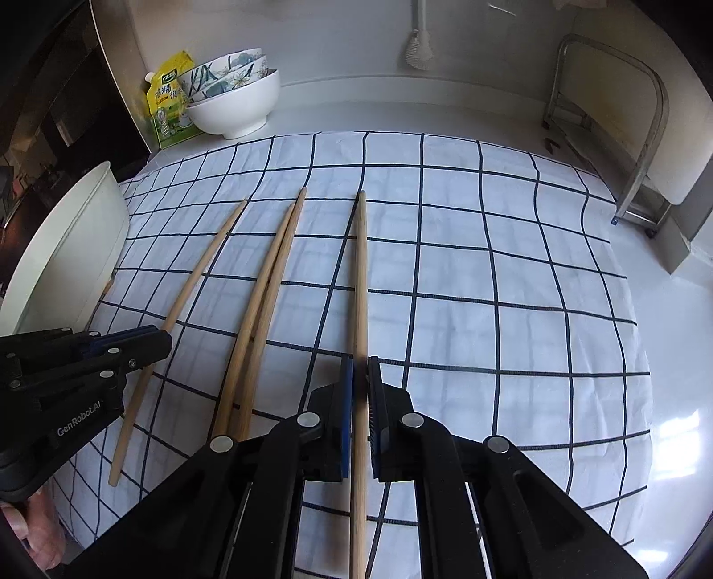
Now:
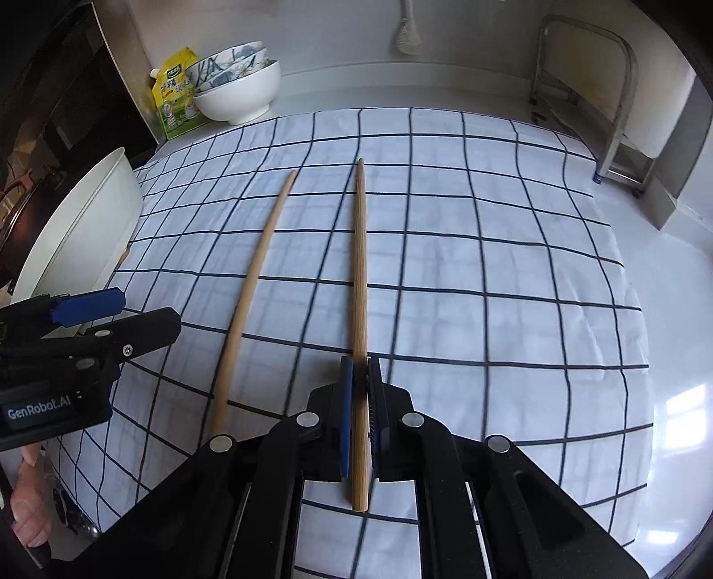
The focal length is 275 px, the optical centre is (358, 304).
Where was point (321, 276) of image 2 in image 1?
[319, 345]
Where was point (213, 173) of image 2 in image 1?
[202, 198]
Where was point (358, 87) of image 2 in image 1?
[362, 102]
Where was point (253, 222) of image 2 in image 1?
[243, 266]
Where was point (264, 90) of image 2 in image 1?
[261, 102]
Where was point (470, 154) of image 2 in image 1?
[485, 192]
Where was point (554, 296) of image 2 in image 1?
[567, 369]
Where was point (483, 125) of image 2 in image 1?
[501, 159]
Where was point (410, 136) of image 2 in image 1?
[421, 168]
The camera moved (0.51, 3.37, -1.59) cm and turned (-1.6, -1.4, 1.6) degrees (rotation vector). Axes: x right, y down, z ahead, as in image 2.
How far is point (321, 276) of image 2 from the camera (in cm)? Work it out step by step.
Match in image 1: (319, 345)
Lens distortion: small
Corrected for the turn = (319, 345) rotated by (1.6, 1.4, -1.6) degrees = (327, 338)
Parallax in y = 338 − 276 = 62 px
Pixels from centre = 338 − 304 = 34 px
Depth = (focal length × move down − pixels from centre × move ahead) / parallax = (275 × 3.37 − 34 × (-1.59)) / 62 = (926.75 − (-54.06)) / 62 = 980.81 / 62 = 15.8 cm
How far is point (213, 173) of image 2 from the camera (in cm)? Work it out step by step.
Match in image 1: (202, 198)
Lens distortion: too large to triangulate
Estimated depth ≈ 24.0 cm
